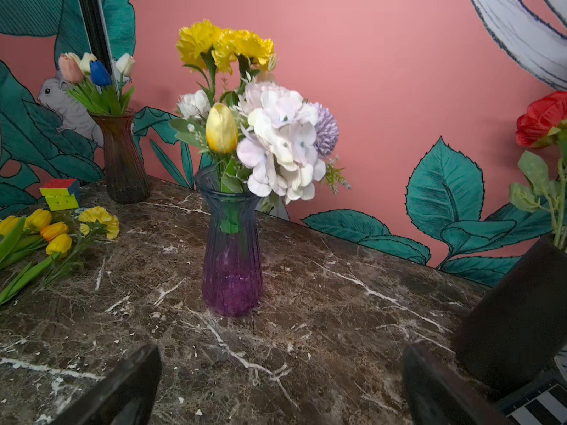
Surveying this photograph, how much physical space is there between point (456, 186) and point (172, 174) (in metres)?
0.80

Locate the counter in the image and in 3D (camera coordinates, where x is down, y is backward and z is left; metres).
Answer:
(310, 294), at (0.150, -0.461, -0.051)

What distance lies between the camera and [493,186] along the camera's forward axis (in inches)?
19.92

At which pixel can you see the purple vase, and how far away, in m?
(231, 272), 0.351 m

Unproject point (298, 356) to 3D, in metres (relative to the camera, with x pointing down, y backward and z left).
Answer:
(0.206, -0.358, -0.023)

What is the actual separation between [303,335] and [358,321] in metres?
0.11

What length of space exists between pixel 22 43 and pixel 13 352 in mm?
630

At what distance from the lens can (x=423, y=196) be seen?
1.845 ft

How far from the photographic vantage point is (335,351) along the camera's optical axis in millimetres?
373

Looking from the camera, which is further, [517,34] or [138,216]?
[138,216]

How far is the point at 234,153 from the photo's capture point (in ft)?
0.86

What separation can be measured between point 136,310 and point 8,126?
550mm

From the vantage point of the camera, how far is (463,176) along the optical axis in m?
0.52

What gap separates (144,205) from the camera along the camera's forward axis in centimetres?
64.4

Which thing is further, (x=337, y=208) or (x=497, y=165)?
(x=337, y=208)

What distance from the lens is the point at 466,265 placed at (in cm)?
58.6

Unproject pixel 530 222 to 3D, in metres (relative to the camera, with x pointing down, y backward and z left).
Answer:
(0.019, -0.507, -0.516)

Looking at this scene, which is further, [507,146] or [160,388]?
[507,146]

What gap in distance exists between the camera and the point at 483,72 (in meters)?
0.45
